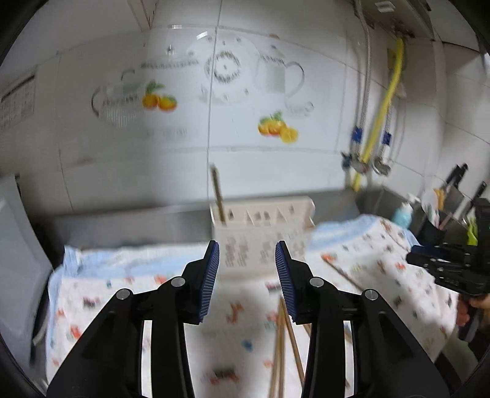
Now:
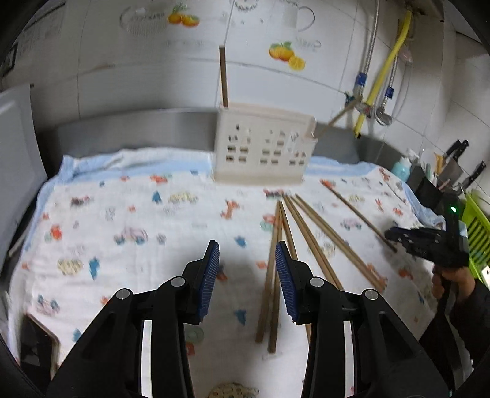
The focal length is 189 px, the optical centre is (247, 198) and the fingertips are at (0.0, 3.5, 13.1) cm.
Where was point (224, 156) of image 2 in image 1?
[224, 262]
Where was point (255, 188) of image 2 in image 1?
[257, 283]
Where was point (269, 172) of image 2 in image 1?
[270, 267]
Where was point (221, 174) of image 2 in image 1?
[224, 276]
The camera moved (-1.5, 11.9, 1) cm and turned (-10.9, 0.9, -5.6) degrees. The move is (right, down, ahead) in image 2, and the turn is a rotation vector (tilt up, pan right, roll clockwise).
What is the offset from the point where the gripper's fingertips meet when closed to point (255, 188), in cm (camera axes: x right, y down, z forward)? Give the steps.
Same point in image 1: (257, 283)
Lens distortion: too large to triangulate
Depth by eye: about 36.2 cm
Right of the camera = (x - centre x) * depth / focal length = (255 - 247) * 36.2 / 189 = 1.5 cm
Down from the camera = (y - centre y) * depth / focal length = (188 - 198) * 36.2 / 189 = -1.9 cm
From the fingertips = (right, down, depth) - fingertips = (1.5, -1.9, 36.2) - (0.0, 3.5, 13.1) = (1.5, -5.4, 23.1) cm
Between the fingers? no
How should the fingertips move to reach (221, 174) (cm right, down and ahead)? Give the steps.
Same point in image 1: (224, 276)
Lens distortion: too large to triangulate
Depth by eye: about 34.6 cm
Right of the camera = (x - centre x) * depth / focal length = (221 - 247) * 34.6 / 189 = -4.8 cm
Down from the camera = (y - centre y) * depth / focal length = (174 - 198) * 34.6 / 189 = -4.4 cm
From the fingertips = (right, down, depth) - fingertips = (-4.8, -4.4, 34.6) - (0.0, 3.5, 13.1) = (-4.8, -7.9, 21.5) cm
Between the fingers? no
